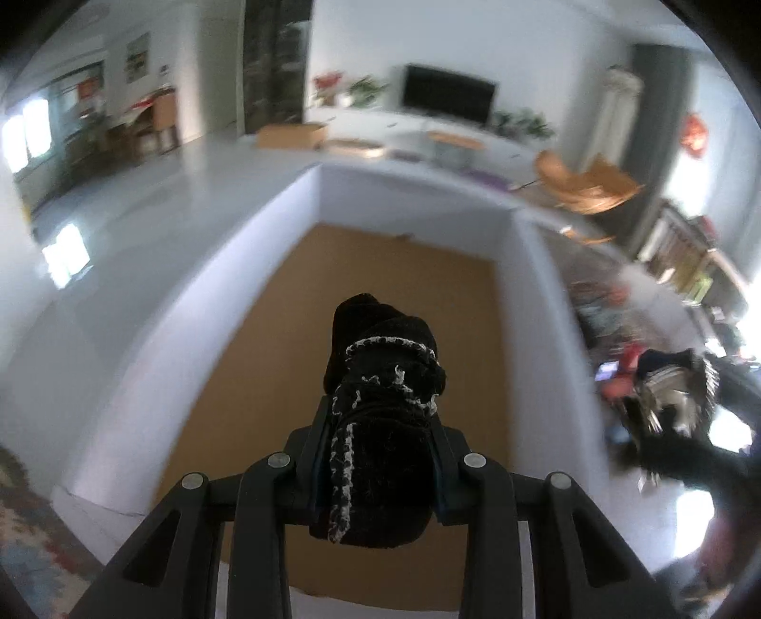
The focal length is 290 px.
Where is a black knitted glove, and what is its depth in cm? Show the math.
Location: (380, 361)
Edges: (331, 416), (429, 427)
Size in the image = sqrt((429 - 331)^2 + (427 - 416)^2) = 99 px
True size: about 3.1 cm
Distance = focal length * true size / size in the image = 290 * 3.1 / 99 = 9.1 cm
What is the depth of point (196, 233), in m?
1.291
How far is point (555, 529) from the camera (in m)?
0.048
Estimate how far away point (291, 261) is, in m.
0.373
